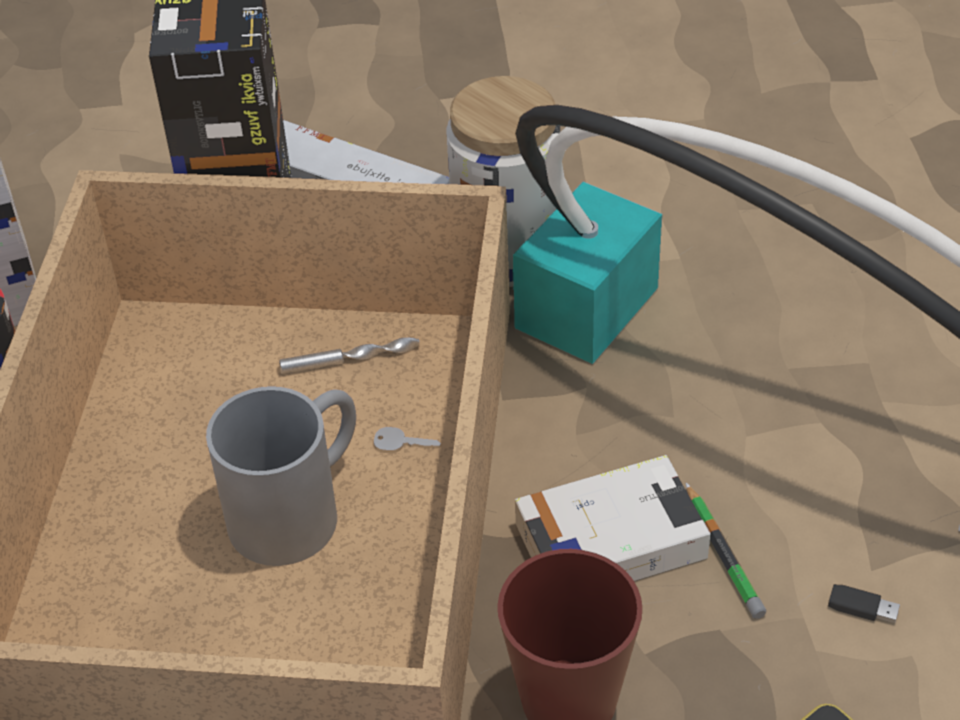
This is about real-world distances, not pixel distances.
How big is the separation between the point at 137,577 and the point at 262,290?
0.252 meters

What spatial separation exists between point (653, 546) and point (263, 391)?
0.868 feet

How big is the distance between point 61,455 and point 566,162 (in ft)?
1.536

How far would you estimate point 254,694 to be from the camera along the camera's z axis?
92.3cm

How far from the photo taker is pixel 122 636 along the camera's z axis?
1069 mm

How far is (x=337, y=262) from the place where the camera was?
122.6 centimetres

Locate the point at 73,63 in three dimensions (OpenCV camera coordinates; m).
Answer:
(-0.352, -0.257, 1.485)

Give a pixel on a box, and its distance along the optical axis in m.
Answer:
(619, 519), 1.089 m

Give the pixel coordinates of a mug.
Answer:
(285, 496)

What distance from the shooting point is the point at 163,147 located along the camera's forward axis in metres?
1.402

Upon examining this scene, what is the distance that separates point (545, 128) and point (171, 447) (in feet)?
1.109

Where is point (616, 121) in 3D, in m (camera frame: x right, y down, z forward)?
(0.082, -0.144, 1.033)

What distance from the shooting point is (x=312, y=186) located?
3.868ft

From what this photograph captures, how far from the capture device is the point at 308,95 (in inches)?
56.82

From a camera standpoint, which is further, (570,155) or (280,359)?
(570,155)

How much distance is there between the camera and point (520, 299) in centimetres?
121.8

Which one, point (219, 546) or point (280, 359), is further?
point (280, 359)

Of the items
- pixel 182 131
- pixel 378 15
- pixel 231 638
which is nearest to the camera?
pixel 231 638

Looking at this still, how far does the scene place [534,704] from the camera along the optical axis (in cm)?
98.7
